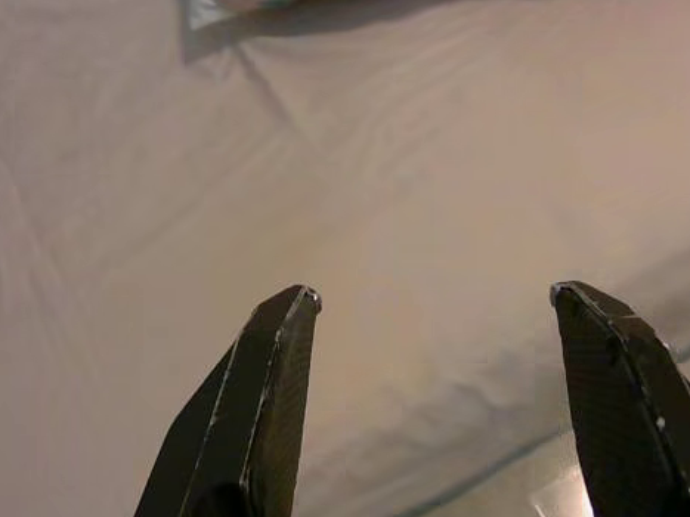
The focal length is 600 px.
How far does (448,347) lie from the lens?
41.1cm

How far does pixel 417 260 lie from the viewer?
44.2cm

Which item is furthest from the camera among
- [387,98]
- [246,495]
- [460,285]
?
[387,98]

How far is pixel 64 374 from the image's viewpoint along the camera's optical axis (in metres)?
0.451

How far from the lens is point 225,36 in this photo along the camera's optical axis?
1.924 feet

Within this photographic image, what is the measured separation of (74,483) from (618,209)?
42.0 centimetres

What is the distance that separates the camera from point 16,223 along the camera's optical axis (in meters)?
0.529

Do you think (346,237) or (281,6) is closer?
(346,237)

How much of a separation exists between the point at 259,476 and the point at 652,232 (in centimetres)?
42.1

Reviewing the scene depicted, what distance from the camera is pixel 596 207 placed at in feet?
1.423

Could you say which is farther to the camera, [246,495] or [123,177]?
[123,177]

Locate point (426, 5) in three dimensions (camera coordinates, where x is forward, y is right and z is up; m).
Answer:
(0.544, 0.075, 0.233)

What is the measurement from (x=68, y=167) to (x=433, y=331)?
0.355 m

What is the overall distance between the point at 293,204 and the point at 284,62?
153 millimetres

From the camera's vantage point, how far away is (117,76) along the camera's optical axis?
593mm

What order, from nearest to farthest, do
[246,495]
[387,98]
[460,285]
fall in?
[246,495]
[460,285]
[387,98]

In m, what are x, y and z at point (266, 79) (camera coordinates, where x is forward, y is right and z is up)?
(0.550, -0.070, 0.163)

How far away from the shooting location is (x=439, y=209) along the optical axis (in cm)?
45.7

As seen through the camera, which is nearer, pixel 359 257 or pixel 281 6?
pixel 359 257

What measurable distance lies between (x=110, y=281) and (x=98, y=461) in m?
0.136

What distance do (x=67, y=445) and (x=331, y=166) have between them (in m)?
0.275

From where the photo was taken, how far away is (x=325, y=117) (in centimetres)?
51.6

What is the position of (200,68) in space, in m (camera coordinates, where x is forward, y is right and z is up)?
(0.574, -0.135, 0.178)
